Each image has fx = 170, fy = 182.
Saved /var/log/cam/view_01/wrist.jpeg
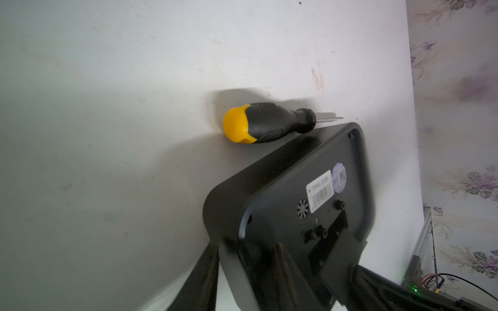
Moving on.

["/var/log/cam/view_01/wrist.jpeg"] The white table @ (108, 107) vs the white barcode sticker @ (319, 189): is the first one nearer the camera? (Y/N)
Y
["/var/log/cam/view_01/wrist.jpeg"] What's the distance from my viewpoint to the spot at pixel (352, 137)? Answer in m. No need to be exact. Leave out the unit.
0.16
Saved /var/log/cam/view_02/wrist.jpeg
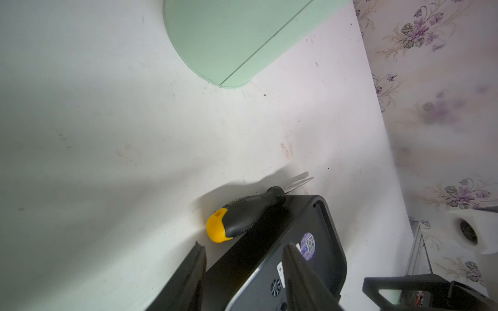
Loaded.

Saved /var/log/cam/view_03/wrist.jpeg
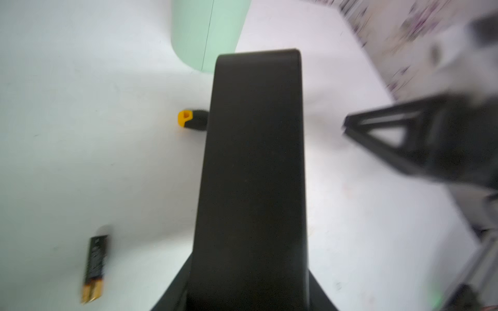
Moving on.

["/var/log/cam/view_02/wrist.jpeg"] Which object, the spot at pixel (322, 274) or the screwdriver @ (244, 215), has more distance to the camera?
spot at pixel (322, 274)
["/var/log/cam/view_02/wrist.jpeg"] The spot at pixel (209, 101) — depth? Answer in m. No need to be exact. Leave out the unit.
0.17
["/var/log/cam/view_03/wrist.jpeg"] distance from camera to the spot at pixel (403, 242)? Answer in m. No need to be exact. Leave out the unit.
0.32
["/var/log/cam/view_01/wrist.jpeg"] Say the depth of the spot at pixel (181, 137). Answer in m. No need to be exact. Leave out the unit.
0.10
